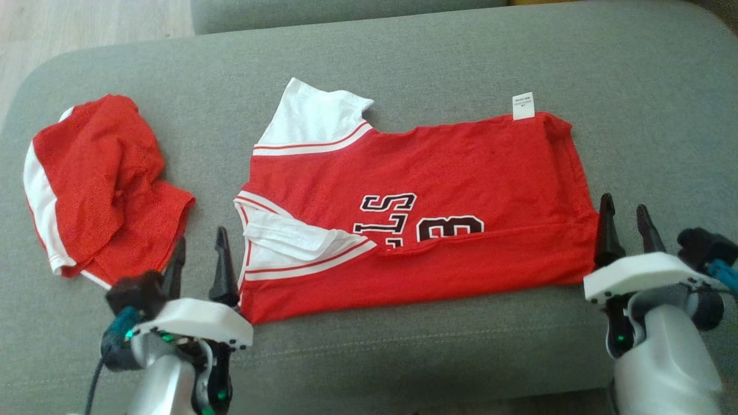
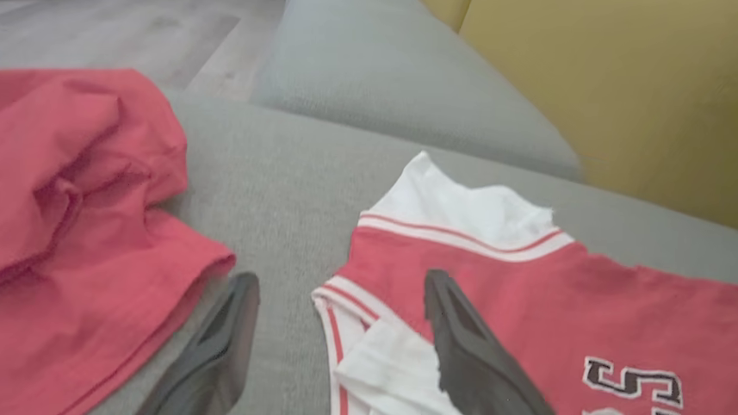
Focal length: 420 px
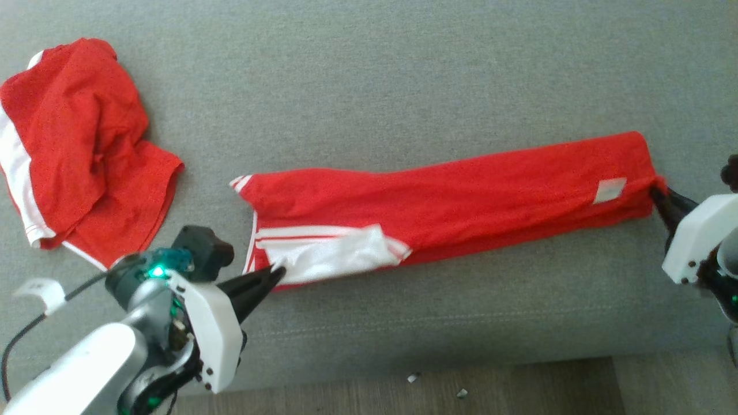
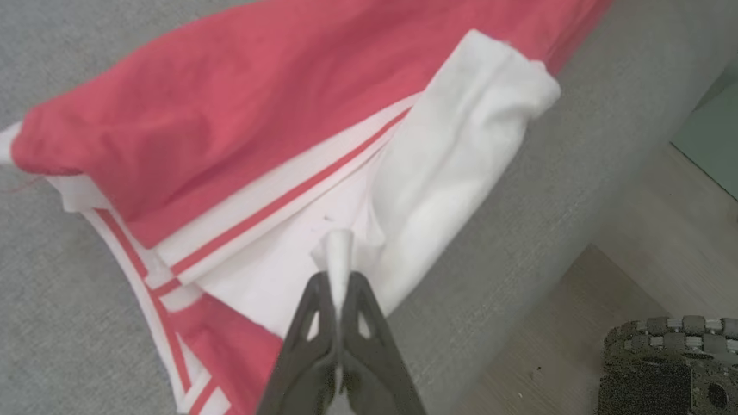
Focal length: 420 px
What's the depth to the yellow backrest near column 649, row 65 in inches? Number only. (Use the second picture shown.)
29
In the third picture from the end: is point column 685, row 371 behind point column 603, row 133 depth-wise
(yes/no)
no
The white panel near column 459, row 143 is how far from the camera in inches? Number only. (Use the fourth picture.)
5
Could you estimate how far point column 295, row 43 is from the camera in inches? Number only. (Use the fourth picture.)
7
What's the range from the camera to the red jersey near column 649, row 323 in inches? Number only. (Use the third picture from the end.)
12
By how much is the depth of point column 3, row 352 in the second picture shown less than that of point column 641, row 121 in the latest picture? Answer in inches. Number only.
6
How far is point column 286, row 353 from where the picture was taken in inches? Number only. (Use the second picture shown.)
8
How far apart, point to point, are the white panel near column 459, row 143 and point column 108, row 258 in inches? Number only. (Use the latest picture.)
5
